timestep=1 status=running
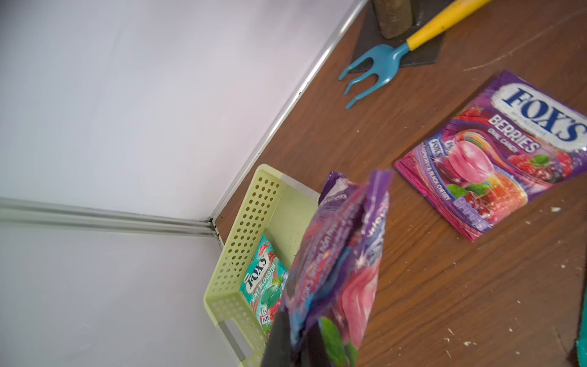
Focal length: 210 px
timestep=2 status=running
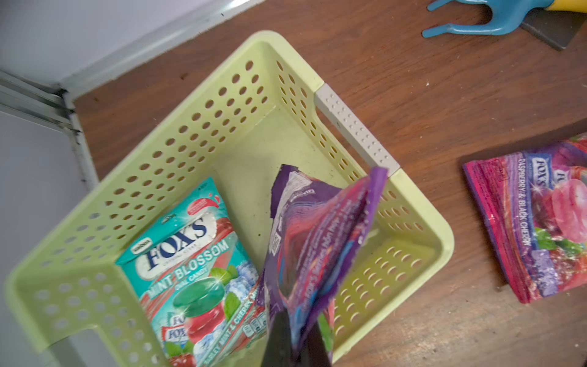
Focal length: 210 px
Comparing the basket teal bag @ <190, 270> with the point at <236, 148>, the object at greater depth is the point at <236, 148>.
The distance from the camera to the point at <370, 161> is 0.153 meters.
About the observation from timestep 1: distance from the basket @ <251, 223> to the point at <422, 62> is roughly 0.391 meters
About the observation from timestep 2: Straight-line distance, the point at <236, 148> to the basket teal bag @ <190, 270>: 0.131 meters.
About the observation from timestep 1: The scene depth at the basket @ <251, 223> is 0.420 meters.
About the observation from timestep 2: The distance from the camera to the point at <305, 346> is 0.070 meters.
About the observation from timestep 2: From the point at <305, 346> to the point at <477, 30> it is 0.330 meters.
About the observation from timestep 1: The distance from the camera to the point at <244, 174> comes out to 0.535 meters.
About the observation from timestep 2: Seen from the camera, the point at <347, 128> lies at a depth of 0.150 meters.
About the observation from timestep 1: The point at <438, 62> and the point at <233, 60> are 0.338 meters apart.
